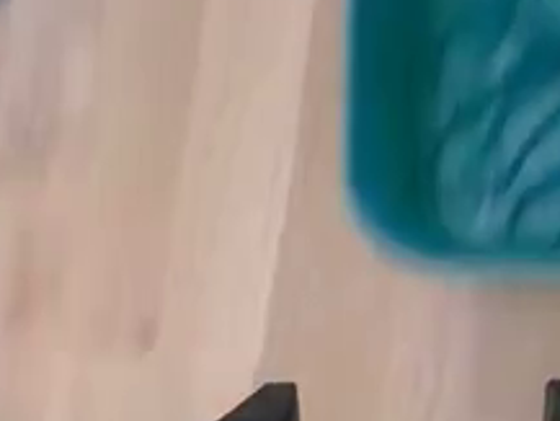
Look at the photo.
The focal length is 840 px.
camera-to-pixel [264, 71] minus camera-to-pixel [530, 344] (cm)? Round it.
5 centimeters
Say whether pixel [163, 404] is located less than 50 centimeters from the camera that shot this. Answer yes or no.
Yes
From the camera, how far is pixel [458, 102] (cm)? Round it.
29 centimeters
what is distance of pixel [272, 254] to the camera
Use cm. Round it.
31 centimeters
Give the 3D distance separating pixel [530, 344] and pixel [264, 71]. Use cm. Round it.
14 centimeters
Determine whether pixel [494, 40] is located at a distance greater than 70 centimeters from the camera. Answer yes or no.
No
